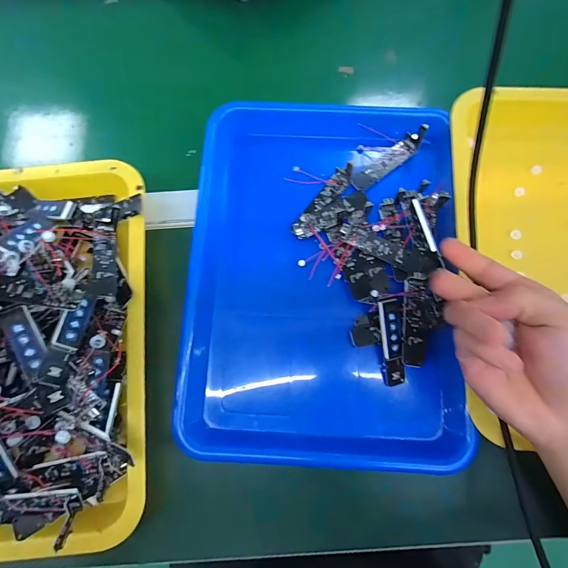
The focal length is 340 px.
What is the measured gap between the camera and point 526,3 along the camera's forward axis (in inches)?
20.32

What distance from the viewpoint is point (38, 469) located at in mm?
258

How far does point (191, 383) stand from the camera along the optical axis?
0.289 metres

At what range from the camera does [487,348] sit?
0.187 meters

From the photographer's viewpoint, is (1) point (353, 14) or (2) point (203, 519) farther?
(1) point (353, 14)

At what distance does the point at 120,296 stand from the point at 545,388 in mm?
328

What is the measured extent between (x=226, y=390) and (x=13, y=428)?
0.153 m

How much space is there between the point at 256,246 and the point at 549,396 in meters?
0.253

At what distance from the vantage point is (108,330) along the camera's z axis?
11.70 inches

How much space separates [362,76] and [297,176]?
0.824 ft

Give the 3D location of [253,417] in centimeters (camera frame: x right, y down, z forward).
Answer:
(-2.6, 11.9, 29.6)

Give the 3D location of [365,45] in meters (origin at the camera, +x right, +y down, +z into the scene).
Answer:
(0.109, -0.315, 0.457)

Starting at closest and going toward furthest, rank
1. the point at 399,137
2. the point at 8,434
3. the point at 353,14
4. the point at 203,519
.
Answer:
the point at 8,434, the point at 203,519, the point at 399,137, the point at 353,14

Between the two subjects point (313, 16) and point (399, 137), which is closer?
point (399, 137)

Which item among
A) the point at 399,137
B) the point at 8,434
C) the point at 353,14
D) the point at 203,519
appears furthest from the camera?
the point at 353,14

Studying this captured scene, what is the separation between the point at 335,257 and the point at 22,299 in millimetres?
243

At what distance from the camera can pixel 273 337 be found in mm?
313

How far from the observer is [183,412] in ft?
0.916

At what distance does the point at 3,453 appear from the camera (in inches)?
9.36

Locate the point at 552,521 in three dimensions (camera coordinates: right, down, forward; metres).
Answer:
(0.224, 0.198, 0.260)

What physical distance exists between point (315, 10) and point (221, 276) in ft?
1.280

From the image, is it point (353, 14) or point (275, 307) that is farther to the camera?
point (353, 14)

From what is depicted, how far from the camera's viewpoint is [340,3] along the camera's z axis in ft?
1.466
